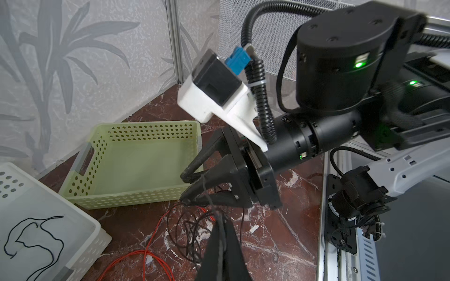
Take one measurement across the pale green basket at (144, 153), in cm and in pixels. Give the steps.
Real size ≈ 21.9 cm
Edge pixels: (127, 123), (132, 204)
Size in pixels = sqrt((132 - 127)^2 + (204 - 123)^2) = 81 px
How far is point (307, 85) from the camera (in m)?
0.13
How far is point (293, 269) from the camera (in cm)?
34.9
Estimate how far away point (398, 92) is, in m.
0.13
